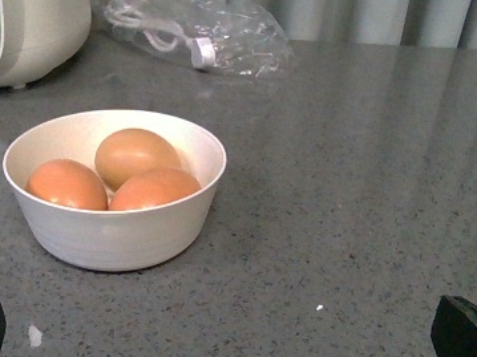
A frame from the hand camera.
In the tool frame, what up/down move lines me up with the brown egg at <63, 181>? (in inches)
The gripper's vertical error to the brown egg at <63, 181>, expressed in its own frame, is 2.4 inches down.
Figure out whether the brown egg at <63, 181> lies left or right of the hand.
Pretty sure it's left.
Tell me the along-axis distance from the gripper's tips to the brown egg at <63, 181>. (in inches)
That'd be 6.3 inches.
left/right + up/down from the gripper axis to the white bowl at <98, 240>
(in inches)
Move the gripper 1.6 inches left and 3.0 inches down.
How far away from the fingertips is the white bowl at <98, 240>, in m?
Estimated at 0.154 meters.
